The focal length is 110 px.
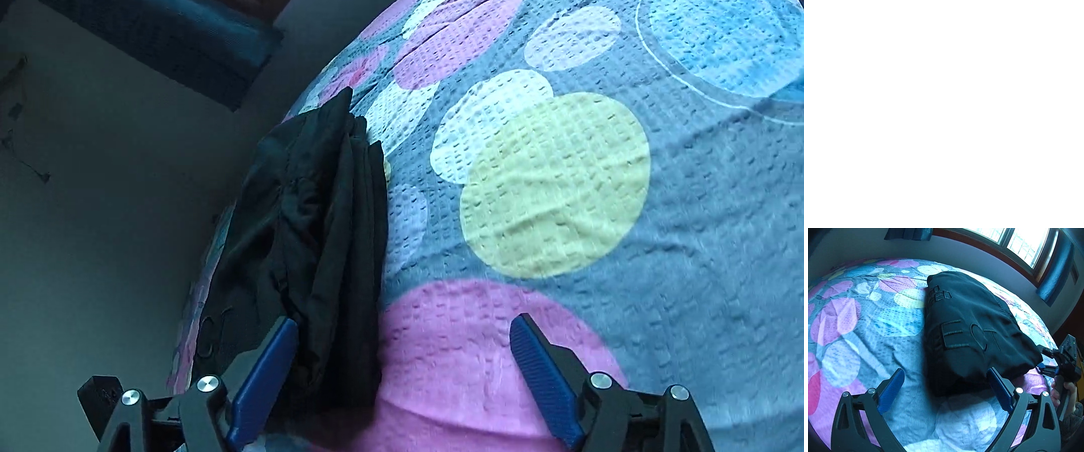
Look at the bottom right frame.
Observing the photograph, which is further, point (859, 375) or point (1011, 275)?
point (1011, 275)

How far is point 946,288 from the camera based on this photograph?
0.603ft

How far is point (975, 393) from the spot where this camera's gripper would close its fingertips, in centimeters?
6.1

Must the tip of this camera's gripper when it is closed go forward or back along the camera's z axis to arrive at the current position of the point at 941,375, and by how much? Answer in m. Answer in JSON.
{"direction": "back", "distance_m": 0.029}

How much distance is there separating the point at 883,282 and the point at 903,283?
0.067 metres

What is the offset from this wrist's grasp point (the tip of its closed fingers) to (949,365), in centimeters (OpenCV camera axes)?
(0.3, -1.2, -3.7)

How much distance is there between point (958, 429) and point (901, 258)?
72.0 cm

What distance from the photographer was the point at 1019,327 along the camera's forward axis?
208 millimetres

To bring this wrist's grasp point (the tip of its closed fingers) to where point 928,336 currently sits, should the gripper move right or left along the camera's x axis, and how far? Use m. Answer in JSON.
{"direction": "left", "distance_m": 0.023}

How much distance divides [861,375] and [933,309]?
0.459 ft

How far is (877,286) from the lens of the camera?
236 millimetres

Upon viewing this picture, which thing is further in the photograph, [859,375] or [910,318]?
[910,318]

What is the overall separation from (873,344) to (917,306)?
132 mm

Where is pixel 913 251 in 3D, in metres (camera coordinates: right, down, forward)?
(-0.228, -0.626, 0.527)

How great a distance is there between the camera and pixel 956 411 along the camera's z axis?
0.113 m

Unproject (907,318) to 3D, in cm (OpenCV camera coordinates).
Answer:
(-7.4, -4.1, 19.3)

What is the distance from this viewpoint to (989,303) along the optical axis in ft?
0.677

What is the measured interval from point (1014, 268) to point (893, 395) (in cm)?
106.7

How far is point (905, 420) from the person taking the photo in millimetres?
88

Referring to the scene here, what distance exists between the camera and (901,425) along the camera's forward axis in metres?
0.081

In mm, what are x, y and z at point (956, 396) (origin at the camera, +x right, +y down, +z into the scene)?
(14, 74, 128)

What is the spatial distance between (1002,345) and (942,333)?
0.310ft

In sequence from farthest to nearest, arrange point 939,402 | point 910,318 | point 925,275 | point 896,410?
point 925,275, point 910,318, point 939,402, point 896,410

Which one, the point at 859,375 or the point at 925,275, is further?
the point at 925,275

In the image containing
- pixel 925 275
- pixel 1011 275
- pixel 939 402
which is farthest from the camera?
pixel 1011 275

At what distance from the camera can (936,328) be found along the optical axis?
5.01 inches

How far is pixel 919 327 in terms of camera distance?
0.185 m
